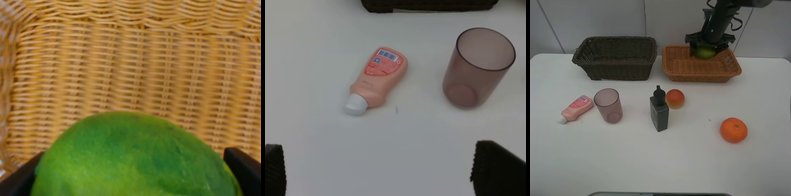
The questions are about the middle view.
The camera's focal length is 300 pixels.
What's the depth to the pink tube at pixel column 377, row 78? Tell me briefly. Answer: Close to 41.3 cm.
